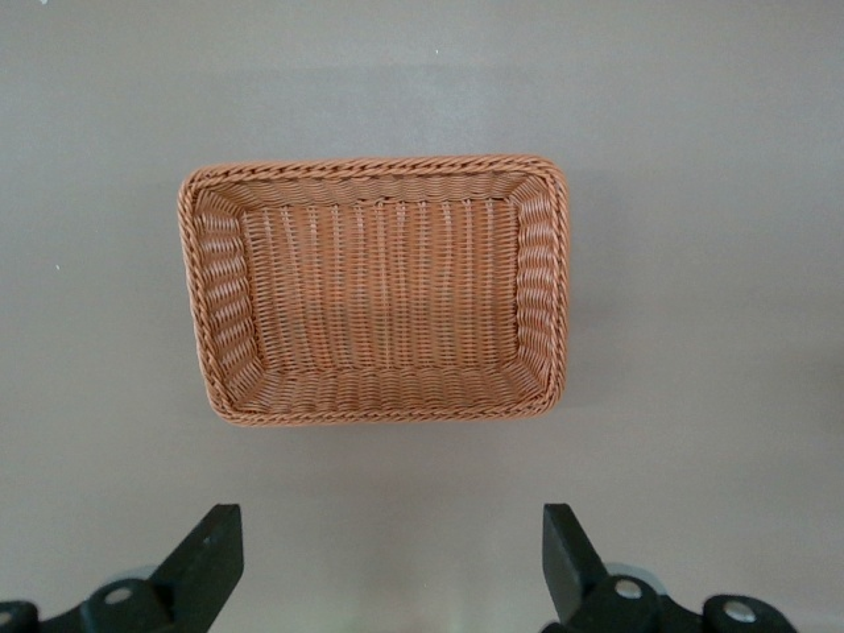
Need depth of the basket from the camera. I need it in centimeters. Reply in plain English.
About 51.7cm from the camera.
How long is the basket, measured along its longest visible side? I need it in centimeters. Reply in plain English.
It measures roughly 33.6cm.
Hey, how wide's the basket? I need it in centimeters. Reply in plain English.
Probably around 23.9cm.
